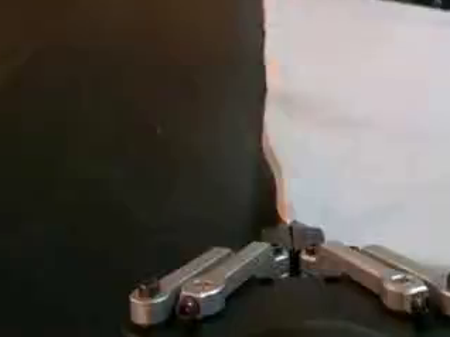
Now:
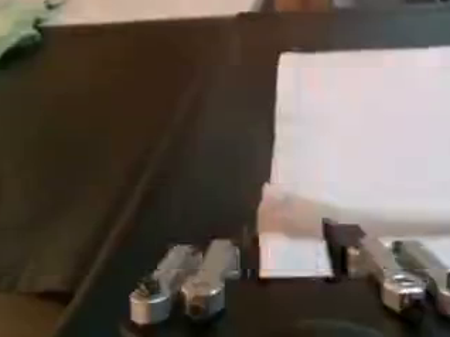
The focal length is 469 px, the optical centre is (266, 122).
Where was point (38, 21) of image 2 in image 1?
out of view
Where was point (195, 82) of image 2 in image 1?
[57, 25]
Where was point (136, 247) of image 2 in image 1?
out of view
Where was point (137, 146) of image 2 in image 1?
out of view
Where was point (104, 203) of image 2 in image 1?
out of view
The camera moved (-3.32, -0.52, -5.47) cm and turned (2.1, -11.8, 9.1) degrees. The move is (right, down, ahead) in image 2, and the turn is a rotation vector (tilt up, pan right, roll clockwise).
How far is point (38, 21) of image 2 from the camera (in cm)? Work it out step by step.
Match in image 1: out of view, so can't triangulate
Depth by eye ≈ 78.0 cm
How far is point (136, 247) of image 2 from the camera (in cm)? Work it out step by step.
Match in image 1: out of view, so can't triangulate
Depth by eye ≈ 30.3 cm
